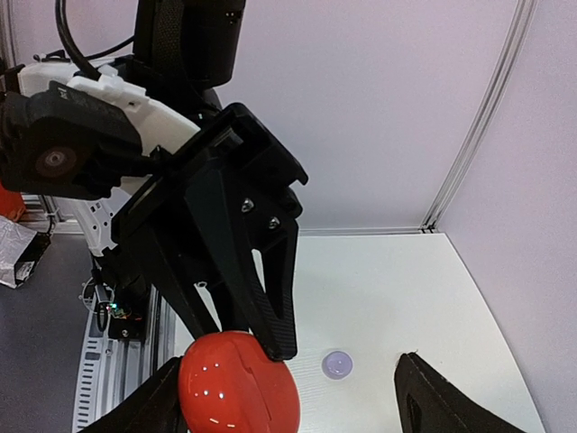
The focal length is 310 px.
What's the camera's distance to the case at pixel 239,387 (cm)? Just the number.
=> 8.2
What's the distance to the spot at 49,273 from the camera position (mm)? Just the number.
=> 502
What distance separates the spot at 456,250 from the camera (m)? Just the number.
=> 0.759
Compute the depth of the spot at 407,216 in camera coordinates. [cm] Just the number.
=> 84.2
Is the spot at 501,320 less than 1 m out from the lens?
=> Yes
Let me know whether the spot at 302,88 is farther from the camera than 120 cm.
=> No
